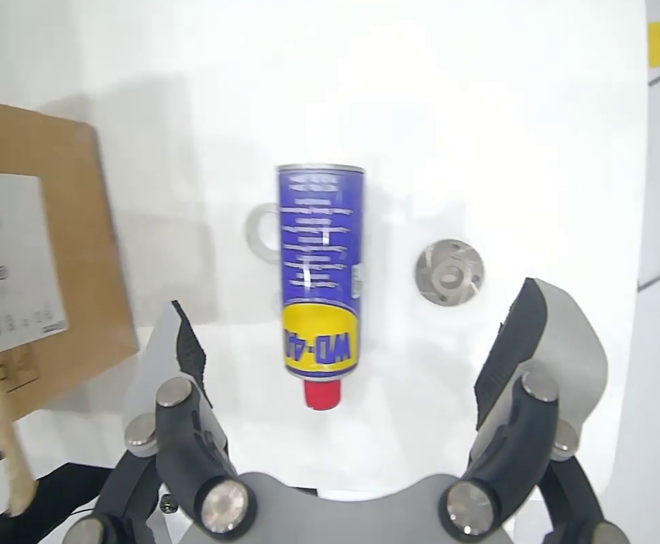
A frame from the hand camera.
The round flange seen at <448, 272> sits 26 cm from the camera.
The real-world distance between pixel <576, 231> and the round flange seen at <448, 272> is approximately 11 cm.
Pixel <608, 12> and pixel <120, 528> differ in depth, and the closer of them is pixel <120, 528>.
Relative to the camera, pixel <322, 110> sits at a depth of 27 cm.
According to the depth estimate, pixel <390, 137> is 26 cm from the camera.
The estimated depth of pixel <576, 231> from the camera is 24 cm.
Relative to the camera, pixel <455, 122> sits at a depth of 25 cm.
